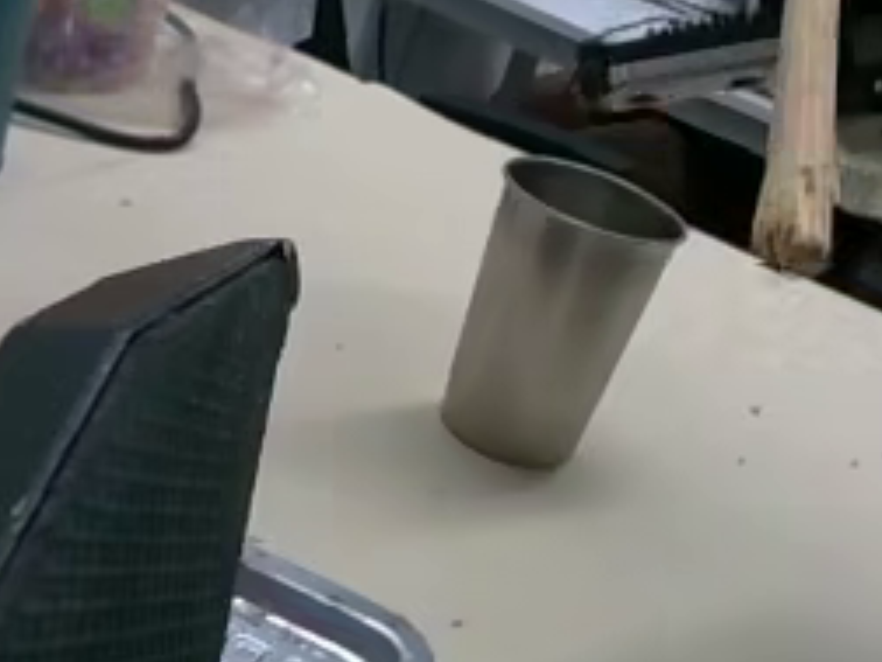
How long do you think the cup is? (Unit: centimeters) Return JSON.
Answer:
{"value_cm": 10.3}
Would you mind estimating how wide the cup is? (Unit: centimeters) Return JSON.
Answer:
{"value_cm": 5.1}
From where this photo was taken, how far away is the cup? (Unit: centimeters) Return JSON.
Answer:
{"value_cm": 42.5}
